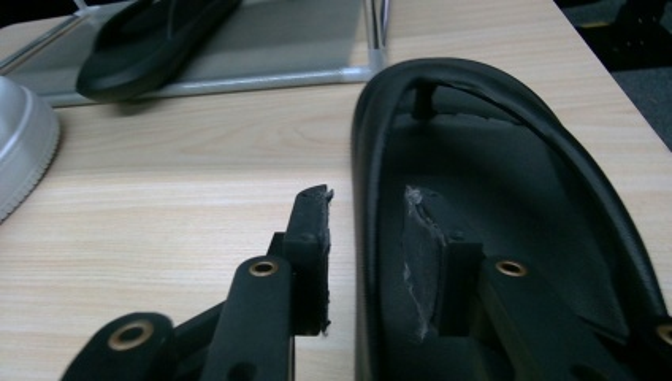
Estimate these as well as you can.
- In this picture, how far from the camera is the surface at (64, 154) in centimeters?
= 28.3
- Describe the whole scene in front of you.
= My two dark gripper fingers reach over a pale woodgrain tabletop, with a black thong-style sandal on the right, partly behind one finger. Another black sandal sits on a grey rack or tray with a pale frame at the upper left. Part of a white rounded object shows at the left edge.
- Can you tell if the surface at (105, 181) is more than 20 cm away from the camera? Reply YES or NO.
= YES
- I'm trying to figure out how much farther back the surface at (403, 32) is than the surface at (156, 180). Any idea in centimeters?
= 7.5
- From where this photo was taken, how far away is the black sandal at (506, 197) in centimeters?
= 18.0
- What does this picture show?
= It shows a robot gripper above a light wooden-looking table with black sandals on it.
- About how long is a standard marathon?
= About 42 kilometres
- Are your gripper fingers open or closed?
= They are open, with a gap between them.
